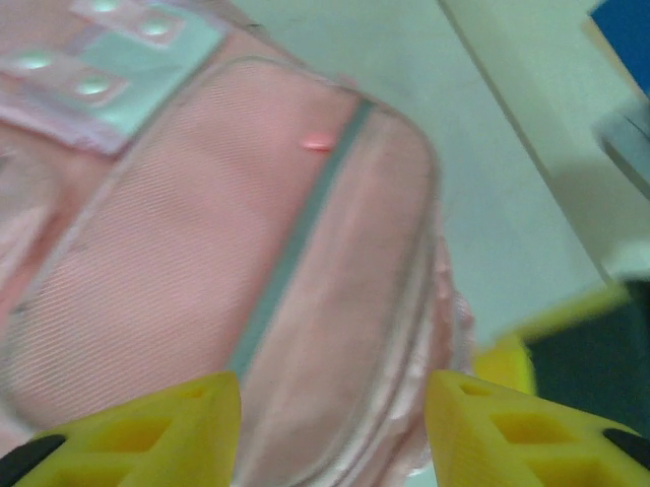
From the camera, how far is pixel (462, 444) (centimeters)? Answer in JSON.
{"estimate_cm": 7.0}
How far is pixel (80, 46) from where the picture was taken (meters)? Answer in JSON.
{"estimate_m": 0.219}
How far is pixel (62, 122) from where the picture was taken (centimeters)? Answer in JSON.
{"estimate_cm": 19.6}
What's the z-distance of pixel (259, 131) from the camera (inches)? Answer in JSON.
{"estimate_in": 8.8}
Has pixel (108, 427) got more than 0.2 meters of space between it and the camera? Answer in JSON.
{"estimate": false}
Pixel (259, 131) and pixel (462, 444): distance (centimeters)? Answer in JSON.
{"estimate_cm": 19.3}
